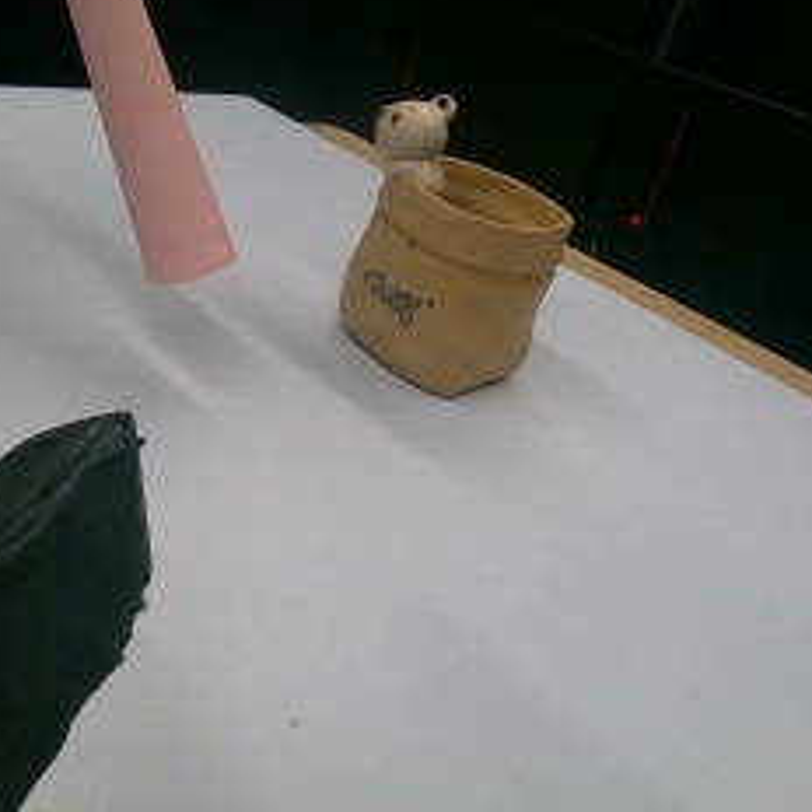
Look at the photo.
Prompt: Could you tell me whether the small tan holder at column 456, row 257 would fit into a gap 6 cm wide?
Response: No

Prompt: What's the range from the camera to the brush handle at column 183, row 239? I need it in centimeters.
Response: Approximately 24.0 cm.

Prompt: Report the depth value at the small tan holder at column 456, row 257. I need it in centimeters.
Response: 28.1 cm.

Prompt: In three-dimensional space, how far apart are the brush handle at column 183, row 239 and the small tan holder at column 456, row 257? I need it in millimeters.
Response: Roughly 97 mm in a straight line.

